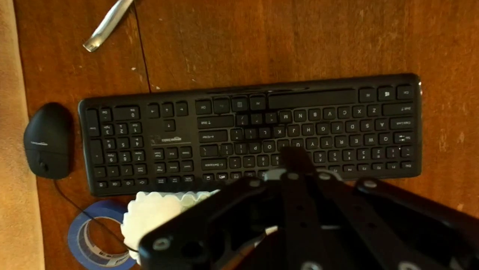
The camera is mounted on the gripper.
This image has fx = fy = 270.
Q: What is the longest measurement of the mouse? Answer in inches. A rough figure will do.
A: approximately 4 inches
